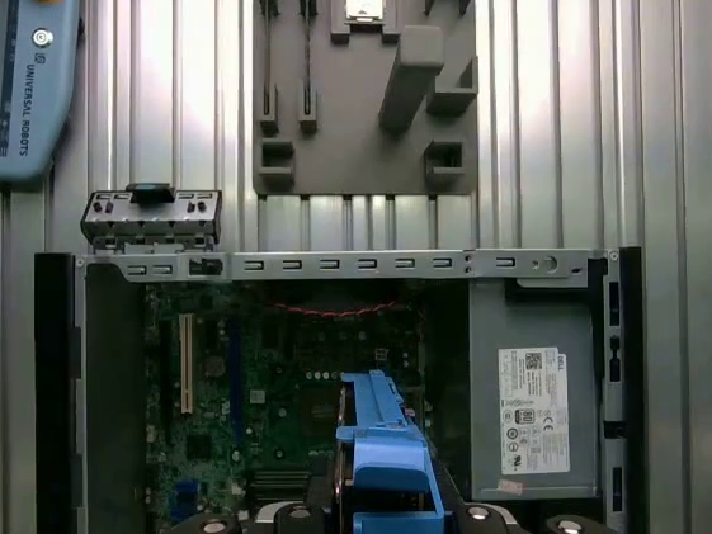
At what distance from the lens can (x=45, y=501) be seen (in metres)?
0.278

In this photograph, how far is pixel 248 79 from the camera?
47.4 centimetres

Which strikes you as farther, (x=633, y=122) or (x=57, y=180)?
(x=633, y=122)

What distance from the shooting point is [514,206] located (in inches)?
19.00

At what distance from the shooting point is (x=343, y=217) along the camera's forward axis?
471 millimetres

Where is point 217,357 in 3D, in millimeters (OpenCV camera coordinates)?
(-122, 79, 436)

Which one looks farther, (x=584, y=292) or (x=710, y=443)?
(x=710, y=443)

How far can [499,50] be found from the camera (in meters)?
0.488

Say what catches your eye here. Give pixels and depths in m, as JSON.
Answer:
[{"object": "grey power-supply box", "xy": [534, 400], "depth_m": 0.309}, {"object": "motherboard", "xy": [282, 395], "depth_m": 0.438}]

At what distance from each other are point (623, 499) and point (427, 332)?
0.636ft

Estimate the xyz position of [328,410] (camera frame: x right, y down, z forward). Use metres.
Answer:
(-0.025, 0.127, 0.439)

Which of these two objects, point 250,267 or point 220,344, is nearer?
point 250,267

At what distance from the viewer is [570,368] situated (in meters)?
0.311

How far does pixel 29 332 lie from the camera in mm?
452

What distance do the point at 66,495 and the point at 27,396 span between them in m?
0.218

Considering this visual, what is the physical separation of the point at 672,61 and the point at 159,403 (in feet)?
1.900

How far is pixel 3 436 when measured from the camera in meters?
0.446

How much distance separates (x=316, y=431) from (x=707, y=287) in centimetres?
39.5
